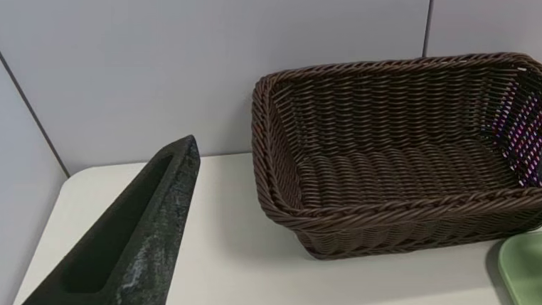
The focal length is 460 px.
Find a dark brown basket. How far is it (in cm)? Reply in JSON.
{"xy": [400, 141], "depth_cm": 51.6}
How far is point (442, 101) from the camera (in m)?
0.496
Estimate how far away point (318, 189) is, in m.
0.474
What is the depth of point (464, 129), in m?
0.522
